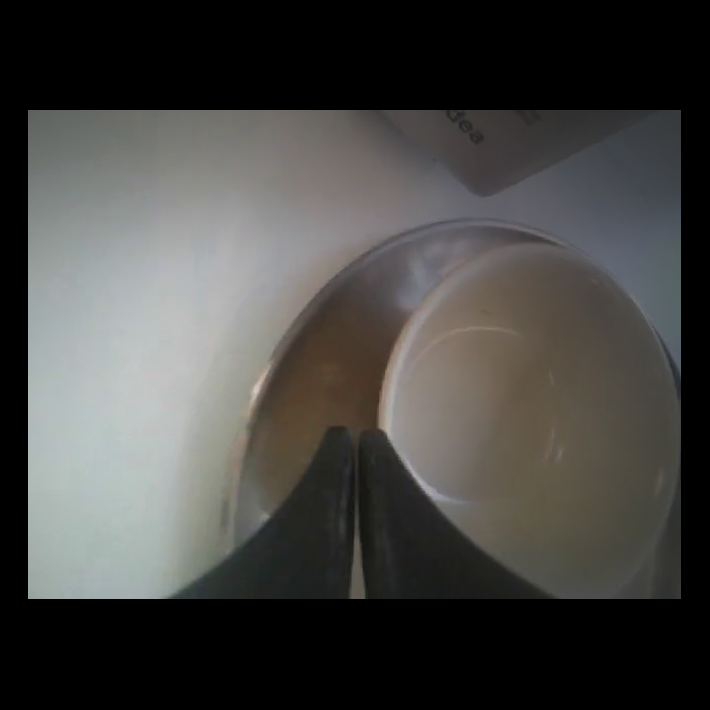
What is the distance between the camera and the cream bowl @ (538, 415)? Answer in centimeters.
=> 23.7
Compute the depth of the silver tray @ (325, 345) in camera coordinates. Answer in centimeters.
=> 20.2
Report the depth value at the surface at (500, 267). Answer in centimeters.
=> 19.6
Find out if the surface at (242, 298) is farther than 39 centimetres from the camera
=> no
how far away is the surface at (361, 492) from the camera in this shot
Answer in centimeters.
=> 10.0
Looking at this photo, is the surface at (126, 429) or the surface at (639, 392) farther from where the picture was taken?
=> surface at (639, 392)
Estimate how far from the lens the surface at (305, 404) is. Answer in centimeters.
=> 19.5
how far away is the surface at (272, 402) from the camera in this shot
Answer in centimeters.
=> 19.1
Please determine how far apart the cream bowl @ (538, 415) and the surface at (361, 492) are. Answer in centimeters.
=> 16.2
